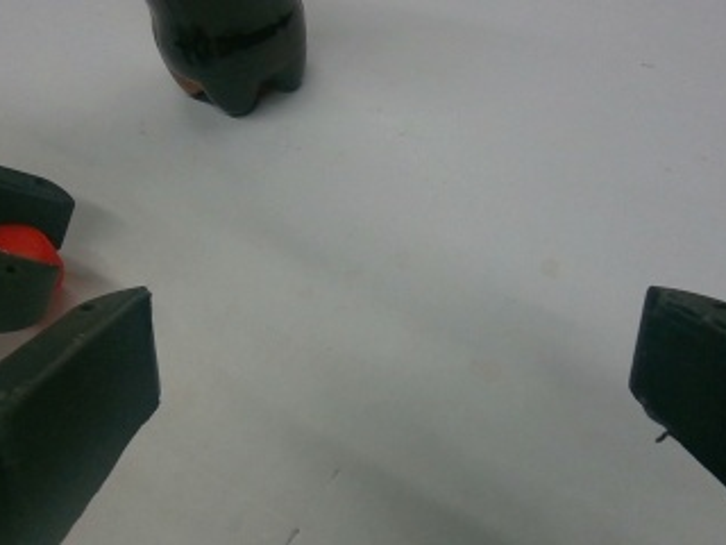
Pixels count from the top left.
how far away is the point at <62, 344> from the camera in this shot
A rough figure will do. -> ~67 millimetres.
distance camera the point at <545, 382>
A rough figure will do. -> ~143 millimetres.
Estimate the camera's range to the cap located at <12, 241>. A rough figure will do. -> ~151 millimetres.
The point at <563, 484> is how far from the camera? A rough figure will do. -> ~128 millimetres.
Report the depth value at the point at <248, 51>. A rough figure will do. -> ~186 millimetres.
